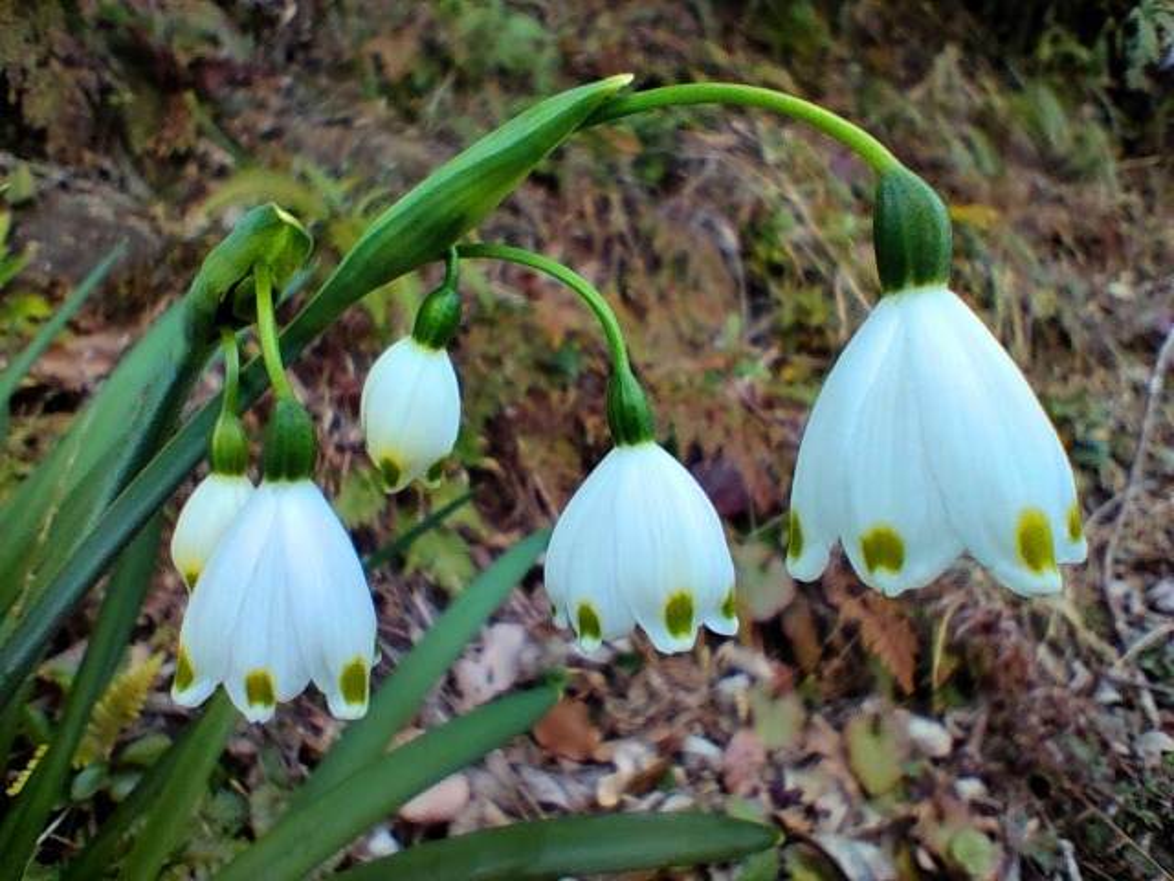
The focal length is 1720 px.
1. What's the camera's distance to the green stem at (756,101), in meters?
Roughly 0.117m.
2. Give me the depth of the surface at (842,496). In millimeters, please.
Roughly 114mm.
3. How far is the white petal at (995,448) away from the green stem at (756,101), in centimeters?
Roughly 2.9cm.
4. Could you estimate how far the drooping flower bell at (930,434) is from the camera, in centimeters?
Roughly 11.2cm.
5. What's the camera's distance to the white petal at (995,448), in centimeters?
Roughly 11.1cm.
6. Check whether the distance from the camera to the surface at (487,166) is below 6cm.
No.
